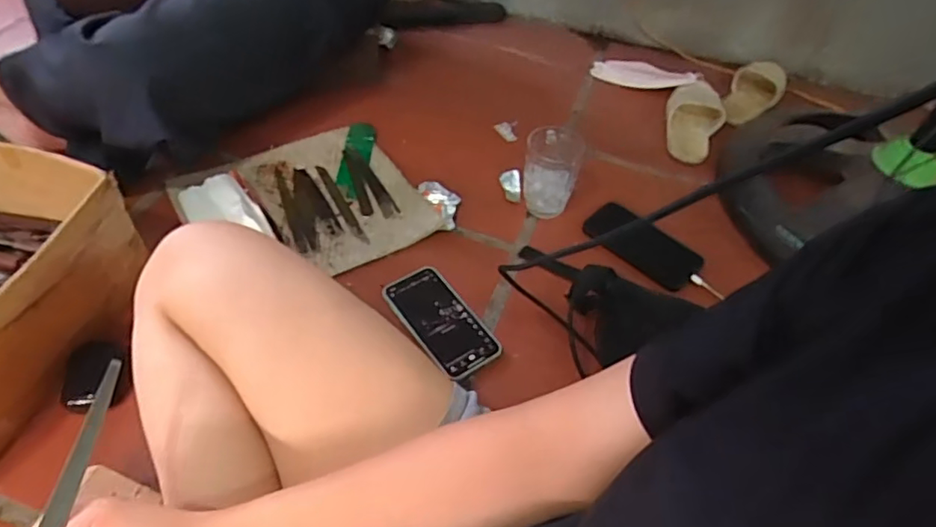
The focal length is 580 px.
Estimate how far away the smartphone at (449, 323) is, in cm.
70.0
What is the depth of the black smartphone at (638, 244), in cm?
82.3
